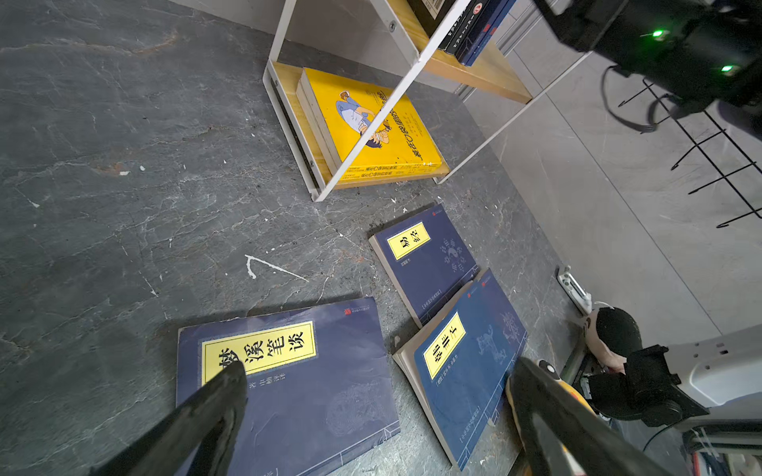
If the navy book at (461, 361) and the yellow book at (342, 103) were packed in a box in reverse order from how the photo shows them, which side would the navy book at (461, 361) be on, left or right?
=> left
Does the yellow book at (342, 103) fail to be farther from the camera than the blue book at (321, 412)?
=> no
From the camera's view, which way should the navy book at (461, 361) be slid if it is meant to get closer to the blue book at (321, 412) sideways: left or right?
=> left
